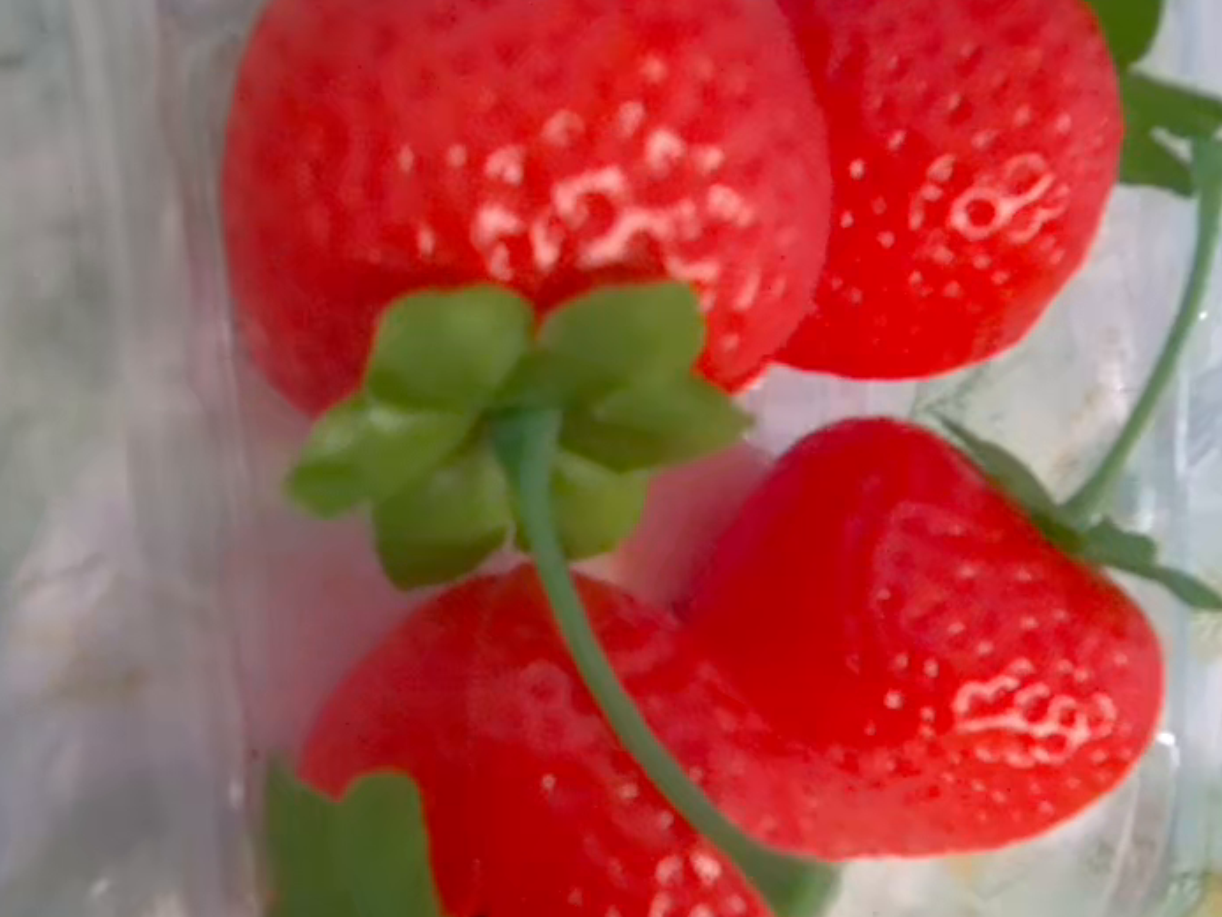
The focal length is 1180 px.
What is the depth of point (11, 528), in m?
0.085
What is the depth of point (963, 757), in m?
0.096
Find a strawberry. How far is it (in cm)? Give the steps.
Location: (519, 96)
Opposite edges: (225, 142), (817, 112)
Size in pixels = sqrt((817 - 225)^2 + (142 - 112)^2) = 593 px
True size ≈ 3.9 cm
Distance = focal length * true size / size in pixels = 1180 * 3.9 / 593 = 7.8 cm
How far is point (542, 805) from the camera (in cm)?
7.8
